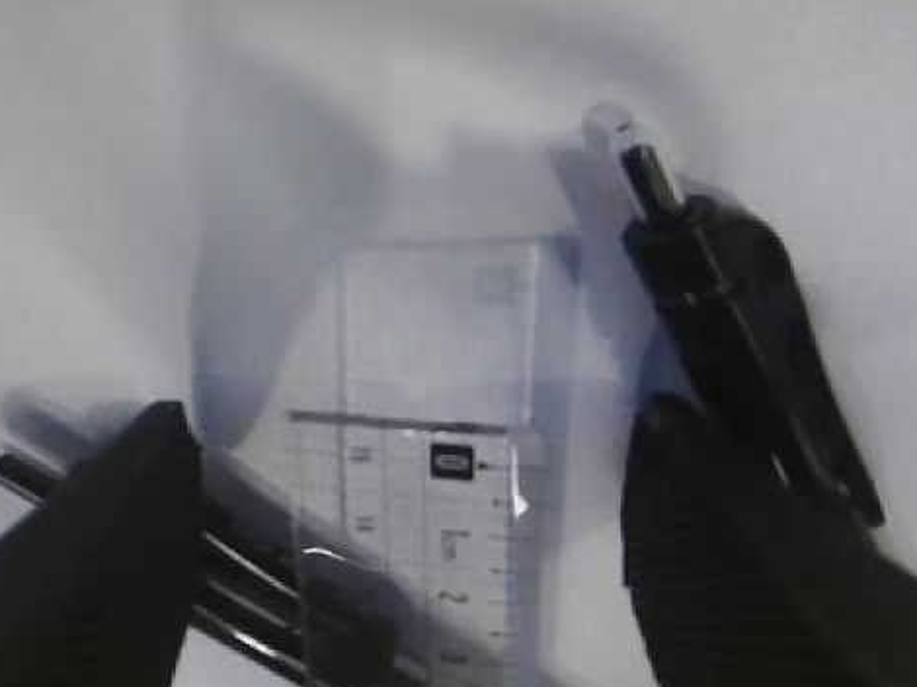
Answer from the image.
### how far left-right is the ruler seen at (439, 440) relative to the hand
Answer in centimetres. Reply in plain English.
0.4 centimeters to the right, roughly.

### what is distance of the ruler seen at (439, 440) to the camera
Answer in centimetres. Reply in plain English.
It's 10.7 centimeters away.

